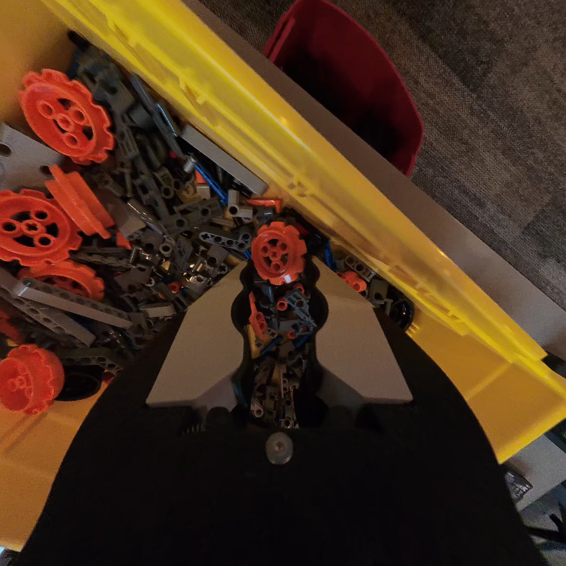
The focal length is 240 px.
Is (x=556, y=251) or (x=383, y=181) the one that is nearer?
(x=383, y=181)

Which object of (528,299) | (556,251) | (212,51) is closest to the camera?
(212,51)

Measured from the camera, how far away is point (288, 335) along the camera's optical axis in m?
0.188

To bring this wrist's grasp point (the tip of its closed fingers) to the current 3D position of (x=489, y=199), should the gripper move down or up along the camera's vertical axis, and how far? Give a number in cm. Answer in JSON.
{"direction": "up", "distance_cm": 28.9}

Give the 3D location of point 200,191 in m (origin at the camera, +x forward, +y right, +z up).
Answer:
(0.147, -0.051, 0.057)

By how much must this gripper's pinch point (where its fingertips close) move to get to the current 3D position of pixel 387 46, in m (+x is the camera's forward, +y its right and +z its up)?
(0.541, 0.307, 0.678)

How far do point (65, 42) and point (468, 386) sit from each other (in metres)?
0.273

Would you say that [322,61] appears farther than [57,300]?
Yes

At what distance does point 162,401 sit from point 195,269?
105 millimetres

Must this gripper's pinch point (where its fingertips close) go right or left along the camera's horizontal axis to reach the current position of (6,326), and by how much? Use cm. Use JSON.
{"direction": "left", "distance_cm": 16.6}

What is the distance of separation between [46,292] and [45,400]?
60 mm

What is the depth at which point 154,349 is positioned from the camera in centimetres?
7.8

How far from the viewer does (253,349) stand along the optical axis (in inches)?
7.77

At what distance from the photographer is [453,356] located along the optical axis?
0.145m

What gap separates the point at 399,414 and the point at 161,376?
6.6 centimetres

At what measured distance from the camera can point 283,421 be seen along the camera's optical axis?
0.205 m

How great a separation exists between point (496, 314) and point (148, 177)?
0.172 metres

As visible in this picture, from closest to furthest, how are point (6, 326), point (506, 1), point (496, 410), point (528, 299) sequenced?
point (496, 410)
point (6, 326)
point (528, 299)
point (506, 1)

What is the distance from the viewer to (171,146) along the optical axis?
5.22 inches

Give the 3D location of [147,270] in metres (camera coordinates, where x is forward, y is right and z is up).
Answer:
(0.158, -0.090, 0.009)

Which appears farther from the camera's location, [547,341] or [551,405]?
[547,341]

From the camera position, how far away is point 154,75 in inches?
3.64

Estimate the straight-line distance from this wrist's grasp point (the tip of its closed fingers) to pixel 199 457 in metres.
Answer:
0.116

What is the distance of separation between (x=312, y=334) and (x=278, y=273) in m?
0.068

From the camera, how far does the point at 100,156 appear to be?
0.133 meters

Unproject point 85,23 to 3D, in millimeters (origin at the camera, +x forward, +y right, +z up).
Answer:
(89, -74, 97)

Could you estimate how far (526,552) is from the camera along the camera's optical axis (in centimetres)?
4.1
